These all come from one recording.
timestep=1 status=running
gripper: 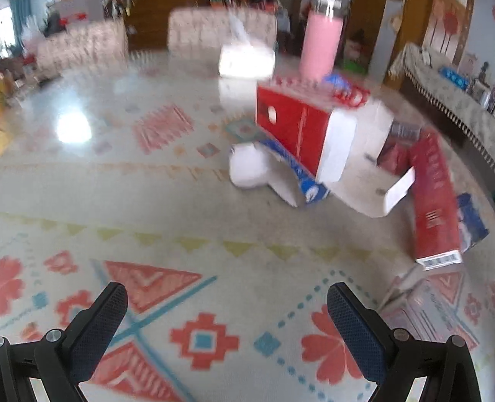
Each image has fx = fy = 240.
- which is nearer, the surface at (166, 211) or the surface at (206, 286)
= surface at (206, 286)
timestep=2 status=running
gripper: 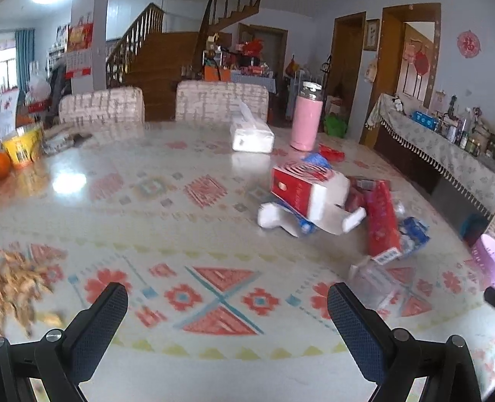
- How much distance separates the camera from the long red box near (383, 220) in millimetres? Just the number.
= 302
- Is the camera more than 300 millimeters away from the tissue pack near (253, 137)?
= Yes
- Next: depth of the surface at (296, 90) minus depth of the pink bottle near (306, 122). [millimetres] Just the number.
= 3214
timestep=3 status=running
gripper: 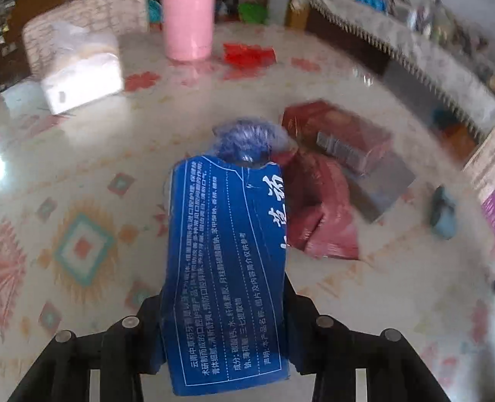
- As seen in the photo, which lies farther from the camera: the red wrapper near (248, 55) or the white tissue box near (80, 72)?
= red wrapper
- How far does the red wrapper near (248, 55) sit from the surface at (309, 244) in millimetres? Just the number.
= 278
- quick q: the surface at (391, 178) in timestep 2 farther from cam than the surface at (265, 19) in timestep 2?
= No
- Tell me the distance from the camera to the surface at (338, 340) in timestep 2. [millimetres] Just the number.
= 192
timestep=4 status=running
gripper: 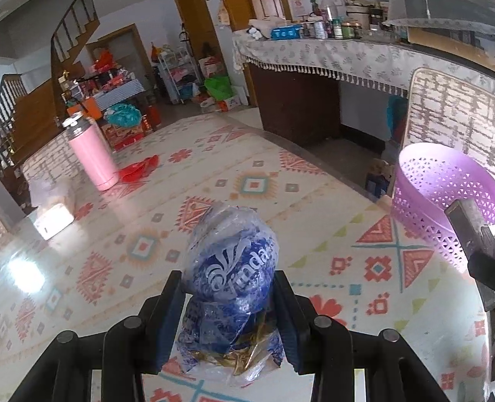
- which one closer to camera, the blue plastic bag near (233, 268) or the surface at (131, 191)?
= blue plastic bag near (233, 268)
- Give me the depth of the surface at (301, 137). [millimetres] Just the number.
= 1658
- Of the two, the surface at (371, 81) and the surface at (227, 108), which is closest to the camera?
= surface at (371, 81)
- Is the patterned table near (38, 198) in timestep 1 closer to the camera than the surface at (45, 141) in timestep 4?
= Yes
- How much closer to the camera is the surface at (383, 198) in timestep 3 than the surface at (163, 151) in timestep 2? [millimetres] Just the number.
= 354
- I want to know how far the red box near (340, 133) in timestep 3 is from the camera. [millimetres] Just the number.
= 170
